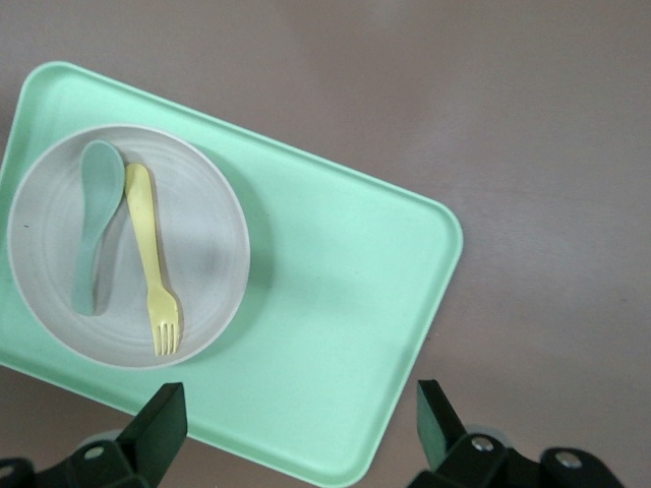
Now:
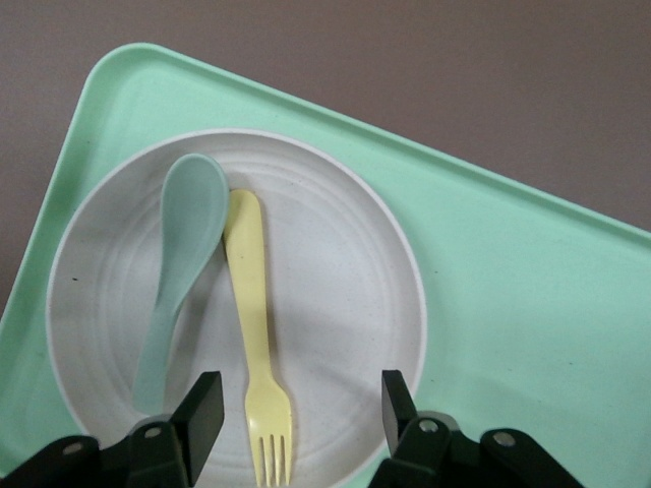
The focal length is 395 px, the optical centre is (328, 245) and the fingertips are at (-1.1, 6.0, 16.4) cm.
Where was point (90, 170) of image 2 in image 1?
[31, 150]
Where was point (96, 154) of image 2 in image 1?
[35, 138]
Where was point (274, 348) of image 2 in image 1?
[163, 268]
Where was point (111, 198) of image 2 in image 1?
[47, 170]
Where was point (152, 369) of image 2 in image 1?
[82, 284]
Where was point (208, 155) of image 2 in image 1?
[108, 141]
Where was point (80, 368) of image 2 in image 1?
[34, 283]
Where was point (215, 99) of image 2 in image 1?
[115, 100]
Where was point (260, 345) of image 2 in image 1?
[153, 265]
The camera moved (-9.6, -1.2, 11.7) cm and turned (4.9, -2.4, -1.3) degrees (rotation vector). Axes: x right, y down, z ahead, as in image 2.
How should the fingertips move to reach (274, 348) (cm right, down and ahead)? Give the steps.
Match in image 1: (163, 268)
Lens distortion: small
With the camera's turn undone = (163, 268) rotated by (-4.9, 2.4, 1.3) degrees = (180, 298)
Disparity in x = 180 - 274 = -94 px
Pixels from centre = 180 - 328 = -148 px
Depth = (focal length * move right - pixels from centre * move ahead) / disparity = (395 * (-9.6) - (-148) * 11.7) / (-94) = (-3792 - (-1731.6)) / (-94) = -2060.4 / (-94) = 21.9 cm
Right of the camera = (x - centre x) * depth / focal length = (274 - 328) * 21.9 / 395 = -3.0 cm
Down from the camera = (y - centre y) * depth / focal length = (348 - 245) * 21.9 / 395 = 5.7 cm
From the fingertips = (right, down, depth) - fingertips = (-3.0, 5.7, 21.9) - (-1.1, 6.0, 16.4) = (-1.9, -0.3, 5.5) cm
Between the fingers? no
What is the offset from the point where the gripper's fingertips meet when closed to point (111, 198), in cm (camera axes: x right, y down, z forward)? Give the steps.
Match in image 1: (47, 170)
Lens distortion: small, but the shift is too small to rely on once the turn is undone
Estimated depth ~ 20.5 cm
Right of the camera ~ -11.4 cm
Down from the camera ~ -2.5 cm
From the fingertips = (right, down, depth) - fingertips = (-11.4, -2.5, 20.5) - (-1.1, 6.0, 16.4) = (-10.3, -8.5, 4.1) cm
Between the fingers? no
